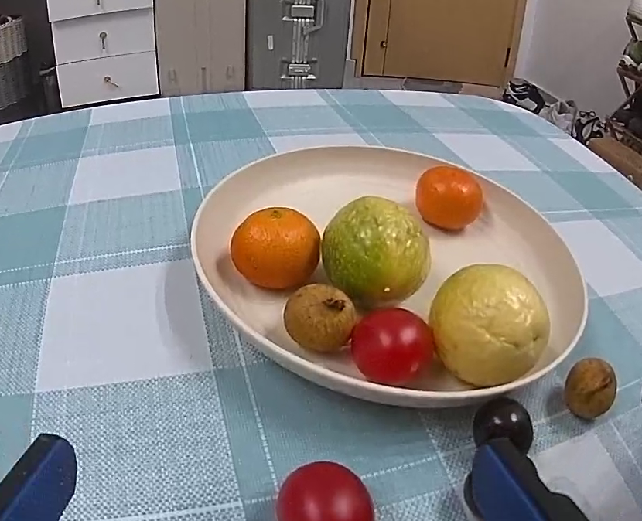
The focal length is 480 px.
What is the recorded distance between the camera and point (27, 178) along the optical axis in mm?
333

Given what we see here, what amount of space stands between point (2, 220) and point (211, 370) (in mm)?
210

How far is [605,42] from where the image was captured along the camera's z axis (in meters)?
1.79

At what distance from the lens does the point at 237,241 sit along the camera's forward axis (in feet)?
0.77

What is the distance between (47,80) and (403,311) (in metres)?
1.85

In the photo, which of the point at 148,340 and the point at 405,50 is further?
the point at 405,50

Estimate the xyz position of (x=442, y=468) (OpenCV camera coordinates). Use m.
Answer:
(0.051, 0.083, 0.176)

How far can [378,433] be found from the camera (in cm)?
18.8

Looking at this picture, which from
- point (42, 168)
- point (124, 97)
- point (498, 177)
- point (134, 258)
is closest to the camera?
point (134, 258)

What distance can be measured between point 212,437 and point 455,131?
0.41m

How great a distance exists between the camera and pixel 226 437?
0.586 ft

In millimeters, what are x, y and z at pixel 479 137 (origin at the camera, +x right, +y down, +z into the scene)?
(168, -131, 473)

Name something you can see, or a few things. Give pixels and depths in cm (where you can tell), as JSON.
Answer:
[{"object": "plate", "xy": [225, 282]}, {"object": "loose red tomato", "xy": [326, 512], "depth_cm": 12.9}]

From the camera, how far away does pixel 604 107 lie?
1905mm

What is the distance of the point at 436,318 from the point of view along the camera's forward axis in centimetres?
19.5

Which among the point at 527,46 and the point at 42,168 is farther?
the point at 527,46

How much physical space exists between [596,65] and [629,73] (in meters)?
0.45

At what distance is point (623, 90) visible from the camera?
5.775 feet
